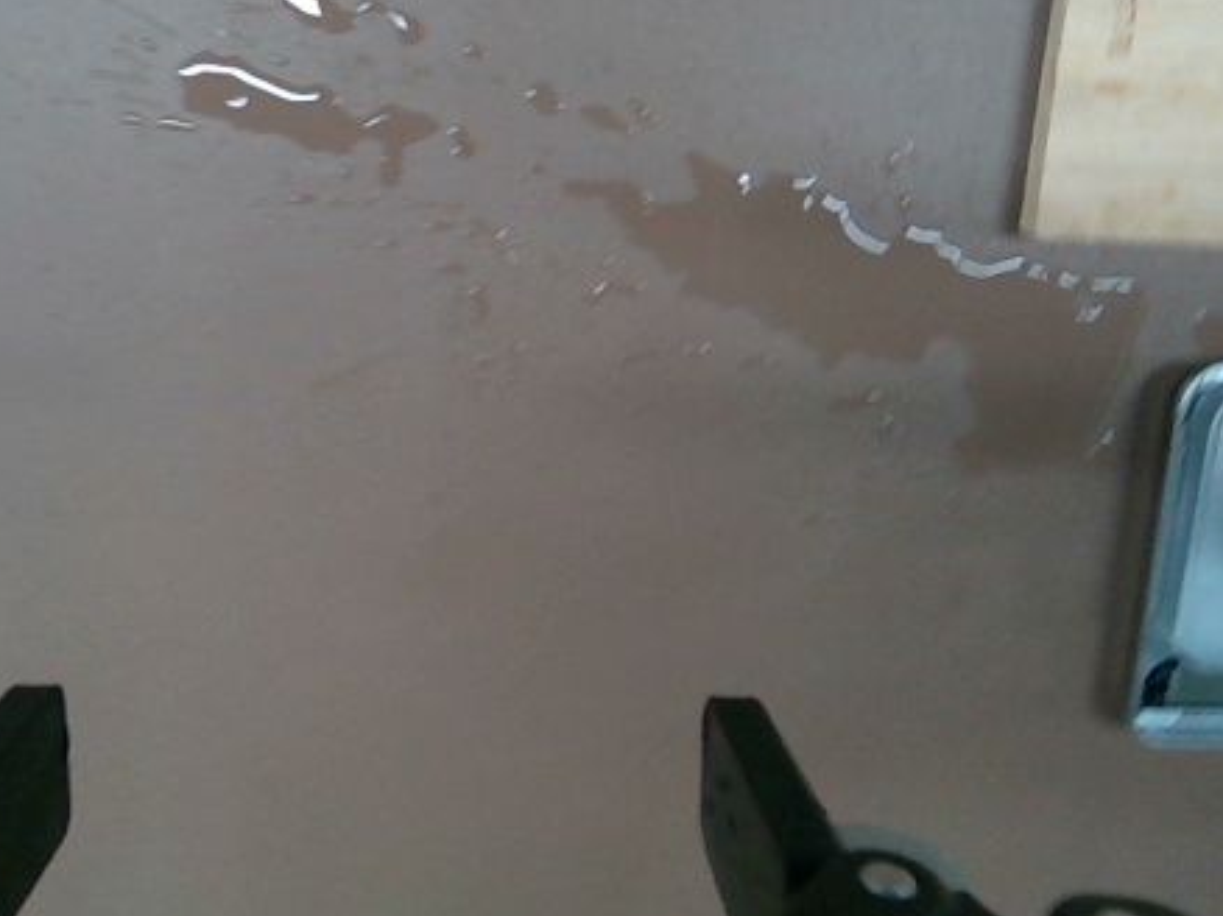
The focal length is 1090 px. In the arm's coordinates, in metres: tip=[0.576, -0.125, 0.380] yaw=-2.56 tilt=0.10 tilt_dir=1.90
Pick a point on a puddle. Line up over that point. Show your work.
Puddle: at (811, 263)
Spot straight below the gripper: (454, 327)
Error right in the image ≈ 0.176 m
Error up in the image ≈ 0.029 m
Image right, in the arm's axes = (cos(yaw), sin(yaw)) = (cos(-2.56), sin(-2.56)) = (-0.836, -0.549)
Image up, in the arm's axes = (-sin(yaw), cos(yaw)) = (0.549, -0.836)
Move = error right × image right + error up × image up = 0.176 × (-0.836, -0.549) + 0.029 × (0.549, -0.836) = (-0.131, -0.121) m
New position = tip + move = (0.576, -0.125) + (-0.131, -0.121) = (0.445, -0.246) m
Length of the move = √((-0.131)² + (-0.121)²) = 0.178 m
Lined up to begin with (within 0.02 m)? 0.178 ≥ 0.02, so no
